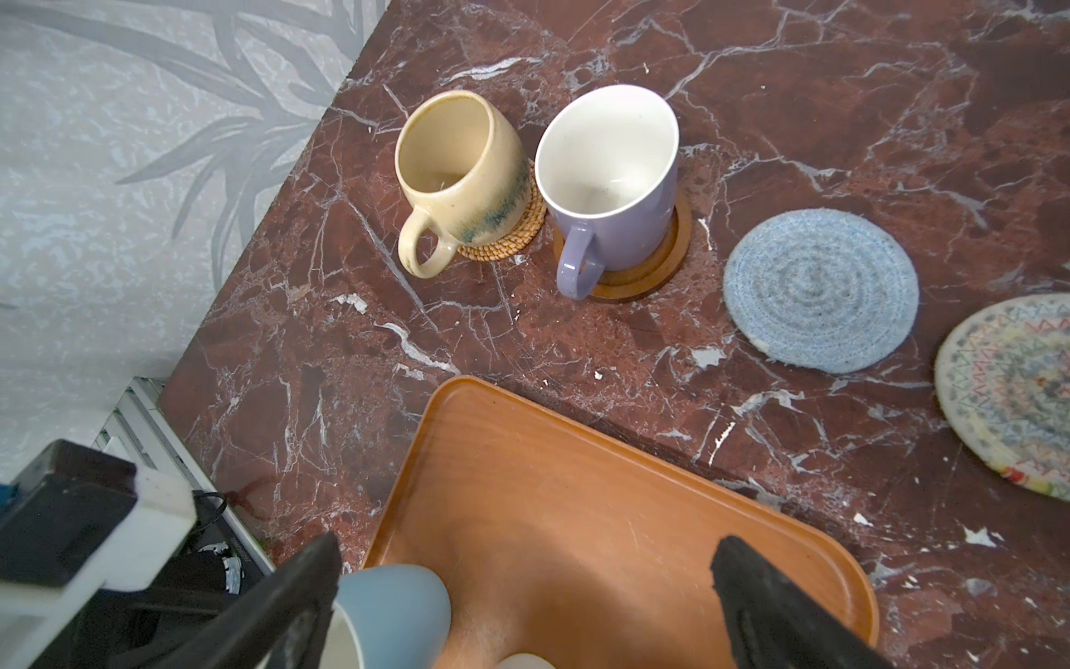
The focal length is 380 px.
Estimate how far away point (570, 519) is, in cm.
27.0
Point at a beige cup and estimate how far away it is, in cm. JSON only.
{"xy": [458, 156], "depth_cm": 33.7}
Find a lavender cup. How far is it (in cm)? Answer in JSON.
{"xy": [611, 140], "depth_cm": 26.7}
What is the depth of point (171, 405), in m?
0.467
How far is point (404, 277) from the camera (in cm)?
38.7
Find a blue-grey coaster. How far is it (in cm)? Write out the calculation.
Position in the image: (819, 275)
Edge pixels: (805, 366), (837, 211)
Apparent span = √((837 − 805)² + (366 − 211)²) = 158 px
True span ≈ 10.4 cm
Depth = focal length × true span / apparent span = 380 × 10.4 / 158 = 25.0 cm
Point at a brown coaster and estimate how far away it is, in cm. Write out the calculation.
Position in the image: (630, 284)
Edge pixels: (612, 302), (691, 217)
Apparent span = √((691 − 612)² + (302 − 217)²) = 116 px
True span ≈ 8.5 cm
Depth = focal length × true span / apparent span = 380 × 8.5 / 116 = 27.8 cm
